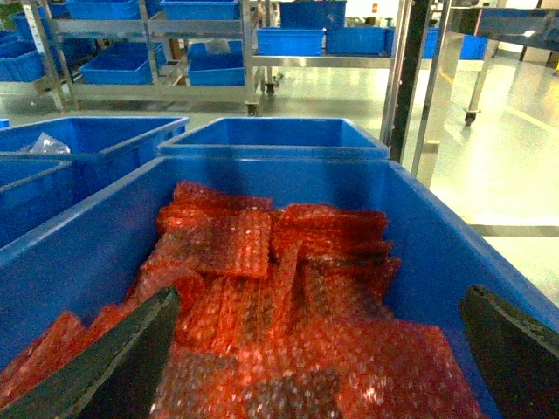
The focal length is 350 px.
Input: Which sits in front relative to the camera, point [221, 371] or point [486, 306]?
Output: point [486, 306]
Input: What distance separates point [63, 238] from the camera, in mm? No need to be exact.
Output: 281
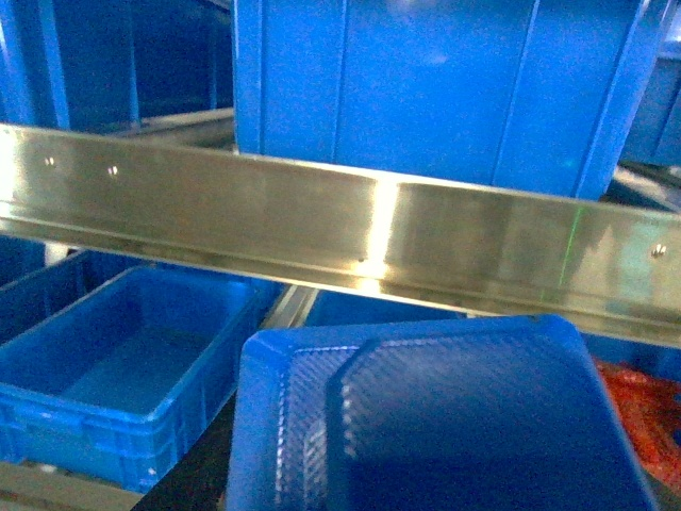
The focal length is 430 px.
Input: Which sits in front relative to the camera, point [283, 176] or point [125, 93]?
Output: point [283, 176]
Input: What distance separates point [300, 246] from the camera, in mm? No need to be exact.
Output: 344
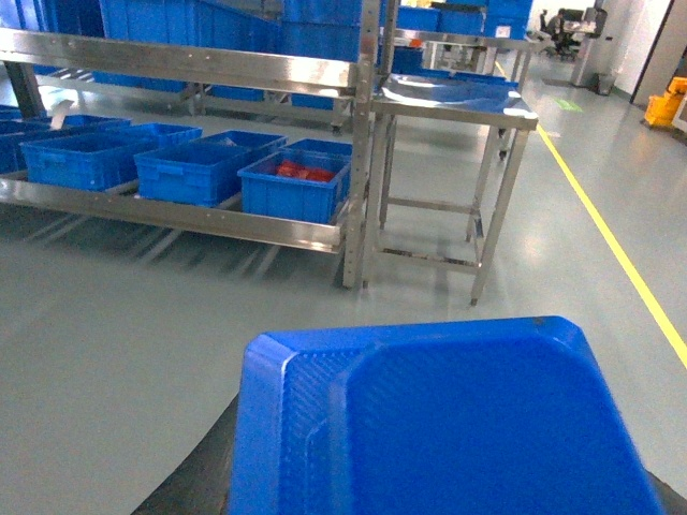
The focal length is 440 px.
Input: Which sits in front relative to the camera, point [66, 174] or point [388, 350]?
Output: point [388, 350]
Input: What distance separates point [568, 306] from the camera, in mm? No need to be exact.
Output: 1882
